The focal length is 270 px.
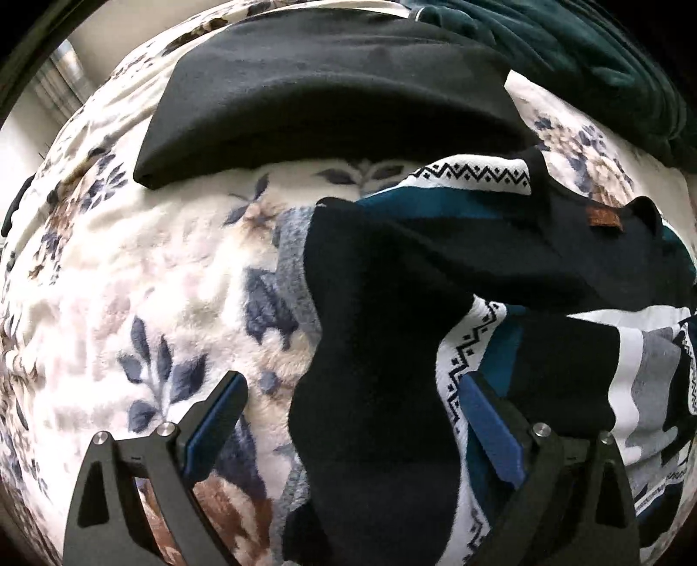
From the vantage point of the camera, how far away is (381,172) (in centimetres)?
17.4

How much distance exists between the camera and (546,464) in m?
0.048

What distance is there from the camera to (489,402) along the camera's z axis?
0.269 feet

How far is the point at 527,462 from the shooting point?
52 mm

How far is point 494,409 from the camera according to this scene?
78 mm

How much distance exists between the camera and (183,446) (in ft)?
0.191

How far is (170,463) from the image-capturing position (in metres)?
0.048

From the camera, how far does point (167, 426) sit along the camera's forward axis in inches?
2.48
